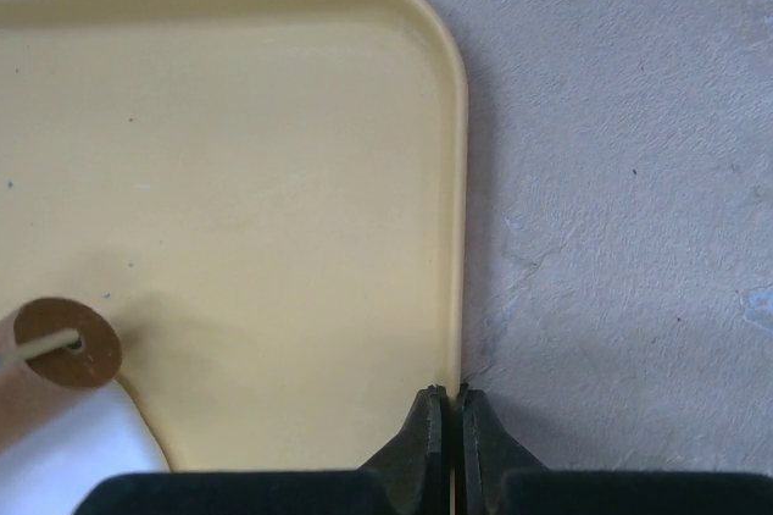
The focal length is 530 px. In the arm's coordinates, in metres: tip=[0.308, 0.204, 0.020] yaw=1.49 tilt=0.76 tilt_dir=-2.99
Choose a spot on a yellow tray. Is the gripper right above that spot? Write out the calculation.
Yellow tray: pixel (203, 145)
Where the gripper would land: (459, 385)
Offset right in the image ≈ -0.078 m
Offset up in the image ≈ 0.071 m
Image right, in the arm's axes = (cos(yaw), sin(yaw)) = (cos(1.49), sin(1.49)) = (0.081, 0.997)
Image up, in the arm's axes = (-sin(yaw), cos(yaw)) = (-0.997, 0.081)
Move = offset right × image right + offset up × image up = -0.078 × (0.081, 0.997) + 0.071 × (-0.997, 0.081) = (-0.077, -0.072) m
Goal = tip + move = (0.308, 0.204) + (-0.077, -0.072) = (0.231, 0.132) m
Distance to move = √((-0.077)² + (-0.072)²) = 0.105 m
Lined up (within 0.02 m)? 0.105 ≥ 0.02, so no
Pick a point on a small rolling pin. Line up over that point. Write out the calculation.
Small rolling pin: pixel (44, 356)
Where the gripper would land: (459, 385)
Offset right in the image ≈ -0.104 m
Offset up in the image ≈ 0.012 m
Image right, in the arm's axes = (cos(yaw), sin(yaw)) = (cos(1.49), sin(1.49)) = (0.081, 0.997)
Image up, in the arm's axes = (-sin(yaw), cos(yaw)) = (-0.997, 0.081)
Move = offset right × image right + offset up × image up = -0.104 × (0.081, 0.997) + 0.012 × (-0.997, 0.081) = (-0.020, -0.103) m
Goal = tip + move = (0.308, 0.204) + (-0.020, -0.103) = (0.288, 0.101) m
Distance to move = √((-0.020)² + (-0.103)²) = 0.105 m
Already lined up (within 0.02 m)? 0.105 ≥ 0.02, so no
